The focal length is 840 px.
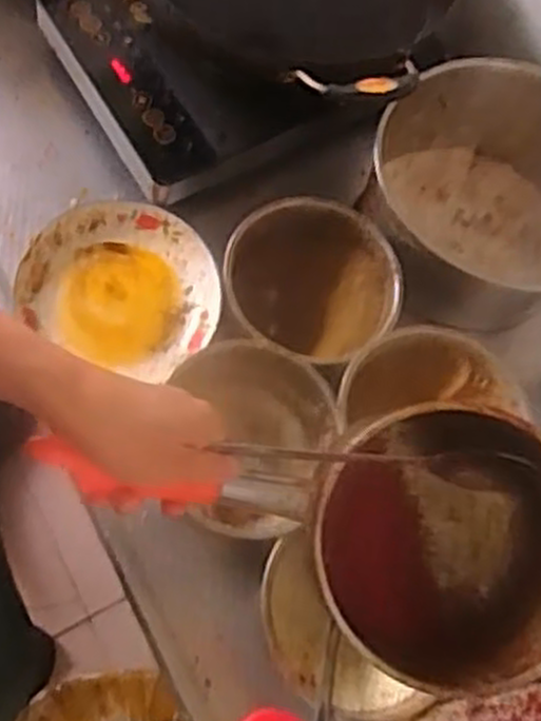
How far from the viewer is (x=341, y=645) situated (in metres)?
0.707

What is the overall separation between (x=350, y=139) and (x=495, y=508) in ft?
1.250

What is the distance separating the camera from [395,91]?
70.3cm

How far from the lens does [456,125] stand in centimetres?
93.4

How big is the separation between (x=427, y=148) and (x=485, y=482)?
1.377 feet

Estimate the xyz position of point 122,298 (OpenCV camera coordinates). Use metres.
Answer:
(-0.140, -0.060, 0.780)

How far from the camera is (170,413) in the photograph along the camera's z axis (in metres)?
0.445

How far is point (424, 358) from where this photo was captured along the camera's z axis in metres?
0.759

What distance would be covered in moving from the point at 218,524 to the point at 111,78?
443mm

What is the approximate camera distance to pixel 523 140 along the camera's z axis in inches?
35.12

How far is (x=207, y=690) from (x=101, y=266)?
1.234ft

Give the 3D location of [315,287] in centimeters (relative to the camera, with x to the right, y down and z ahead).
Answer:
(4.0, -7.3, 81.1)

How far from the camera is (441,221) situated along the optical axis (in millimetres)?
875

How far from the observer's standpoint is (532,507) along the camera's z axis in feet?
1.952

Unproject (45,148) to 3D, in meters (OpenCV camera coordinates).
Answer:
(-0.236, -0.224, 0.841)

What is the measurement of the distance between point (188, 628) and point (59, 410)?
376 mm

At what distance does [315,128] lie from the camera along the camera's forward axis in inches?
32.46

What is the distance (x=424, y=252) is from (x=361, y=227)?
0.083 meters
